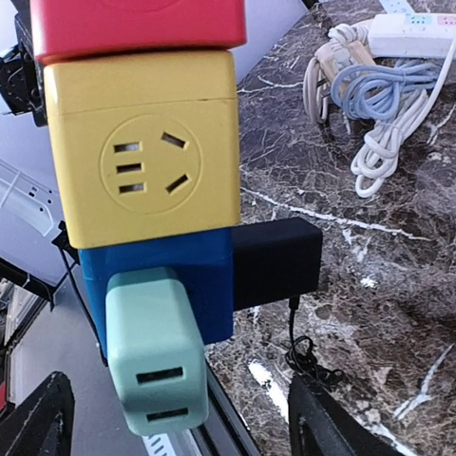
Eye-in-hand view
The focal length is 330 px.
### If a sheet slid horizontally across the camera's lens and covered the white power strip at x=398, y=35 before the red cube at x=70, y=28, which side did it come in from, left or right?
right

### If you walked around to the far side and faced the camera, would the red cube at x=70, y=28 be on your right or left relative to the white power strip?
right

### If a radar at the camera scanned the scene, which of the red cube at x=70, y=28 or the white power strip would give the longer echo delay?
the white power strip

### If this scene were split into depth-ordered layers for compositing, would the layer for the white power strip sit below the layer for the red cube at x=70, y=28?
yes

